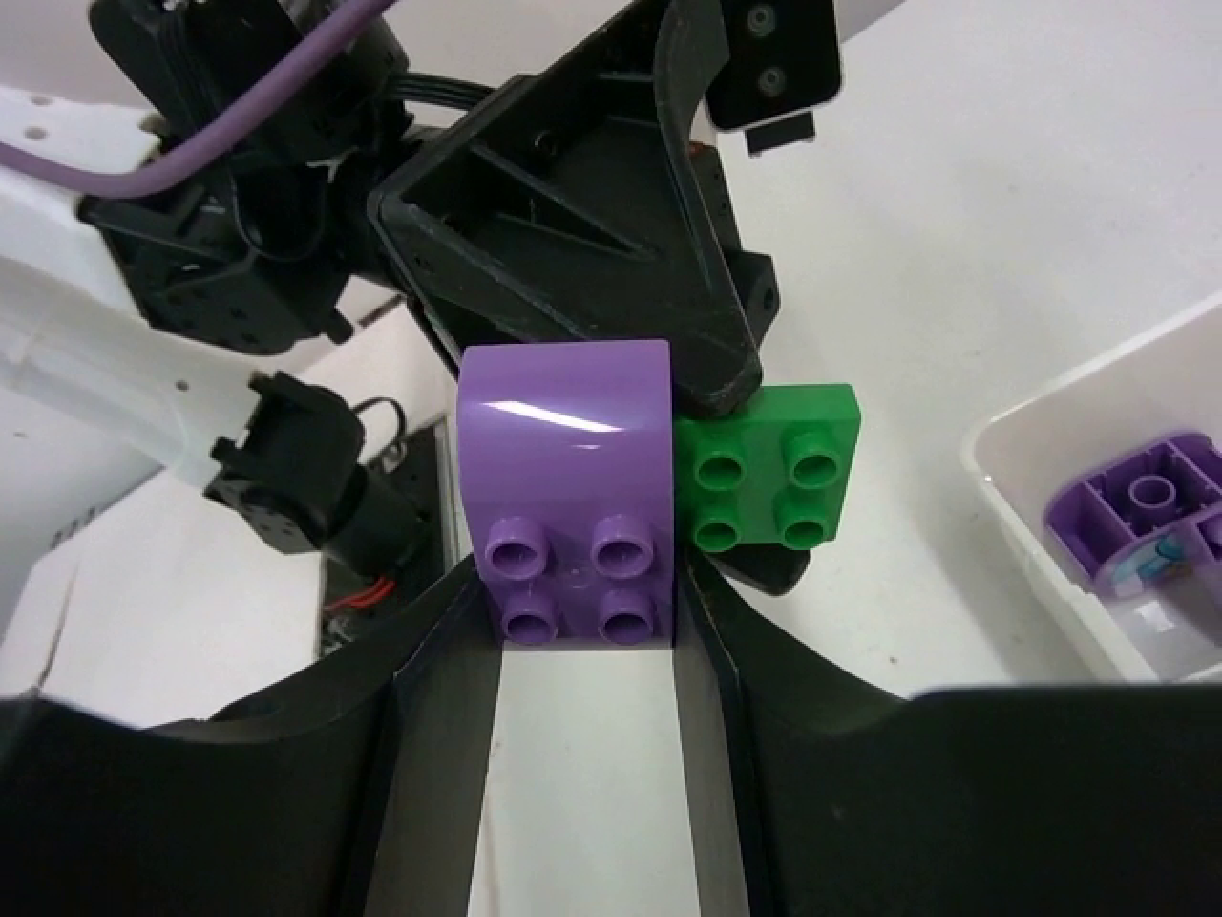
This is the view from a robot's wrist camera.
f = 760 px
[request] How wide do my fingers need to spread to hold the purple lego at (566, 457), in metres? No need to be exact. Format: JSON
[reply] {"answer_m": 0.03}
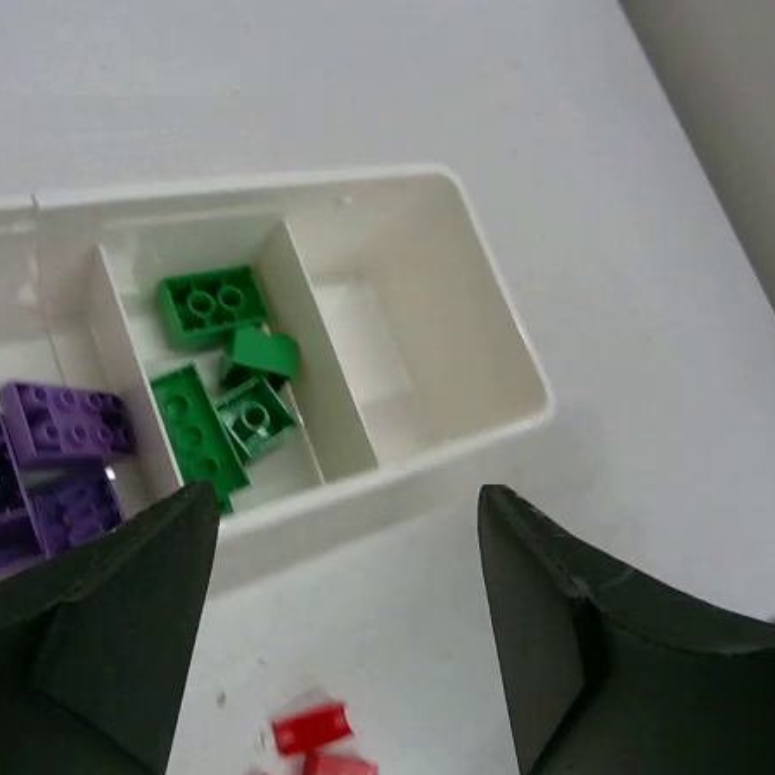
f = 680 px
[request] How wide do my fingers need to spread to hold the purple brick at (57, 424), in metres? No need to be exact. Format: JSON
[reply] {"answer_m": 0.03}
